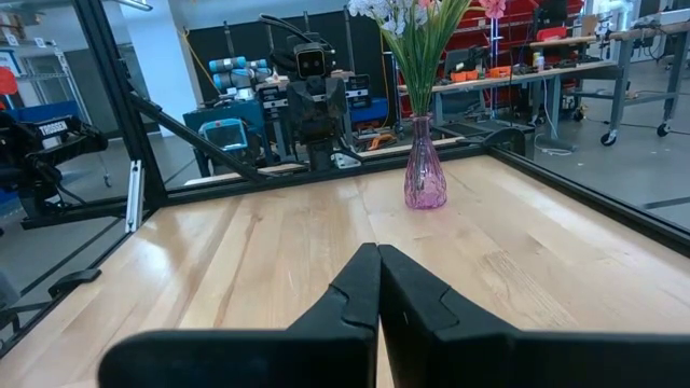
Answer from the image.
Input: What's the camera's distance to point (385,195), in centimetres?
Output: About 63.7 cm
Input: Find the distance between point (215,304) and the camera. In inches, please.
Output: About 15.8 in
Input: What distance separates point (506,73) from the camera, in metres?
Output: About 3.106 m
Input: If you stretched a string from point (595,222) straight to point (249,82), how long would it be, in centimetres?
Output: About 273.1 cm
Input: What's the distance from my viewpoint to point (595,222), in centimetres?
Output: About 44.6 cm
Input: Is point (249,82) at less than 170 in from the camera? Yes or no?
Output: Yes
